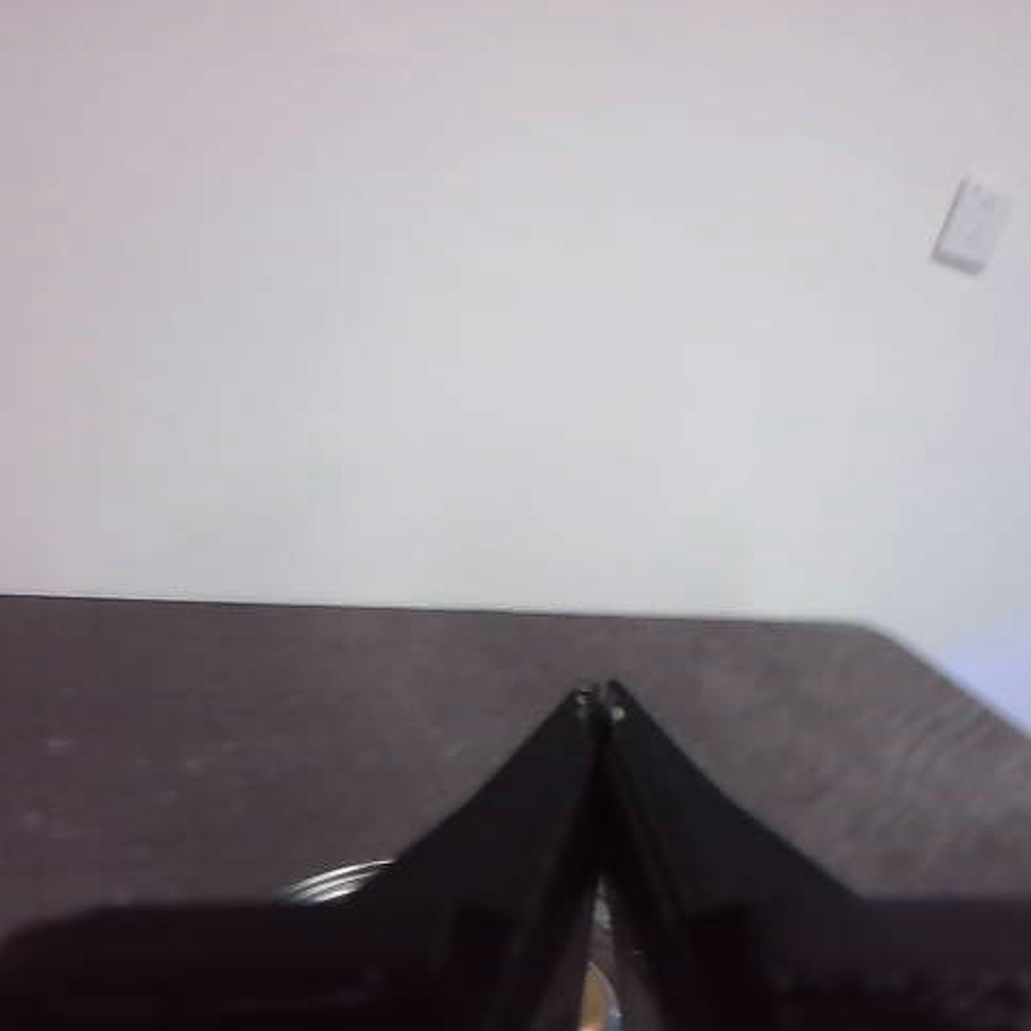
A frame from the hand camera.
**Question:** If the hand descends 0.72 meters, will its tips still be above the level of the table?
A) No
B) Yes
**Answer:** A)

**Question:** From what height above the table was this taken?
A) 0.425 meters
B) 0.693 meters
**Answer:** A)

